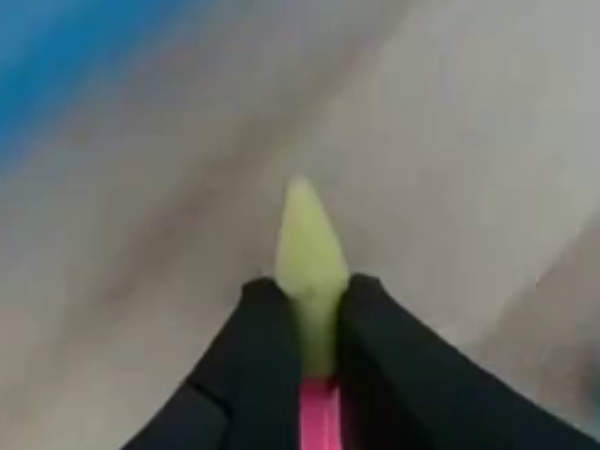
**What's the camera's distance to the point at <495, 47> (centimeters)?**
about 11.3 cm

**Of the two, the point at <540, 421> and the point at <253, 8>, which is closest to the camera?**
the point at <540, 421>

**how far away is the point at <28, 160> from the camera in this shot
(in centimeters)**
about 10.6 cm

